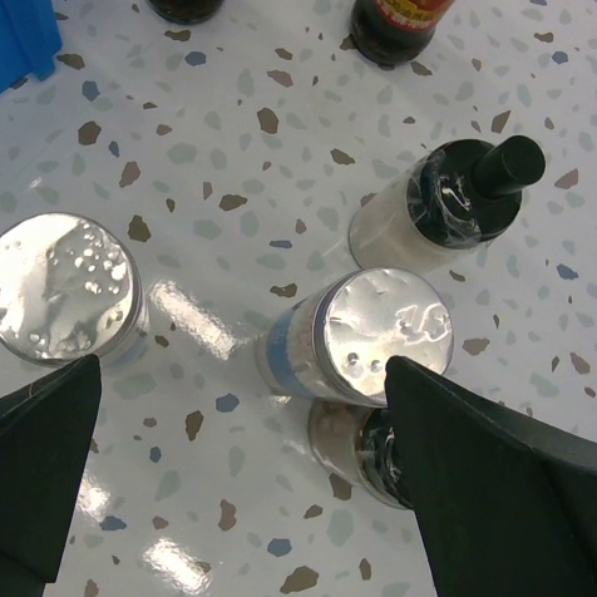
how much to nudge the hand left or right for the black cap seen at (x=514, y=163)
Use a full sentence.
=> Seen from the wrist camera, the black cap seen at (x=514, y=163) is offset from the fingertips by 127 mm right.
Distance from the jaw tips to the black cap seen at (x=514, y=163) along the approach axis? Use a full sentence.
=> To be level with the black cap seen at (x=514, y=163), the gripper must still advance 118 mm.
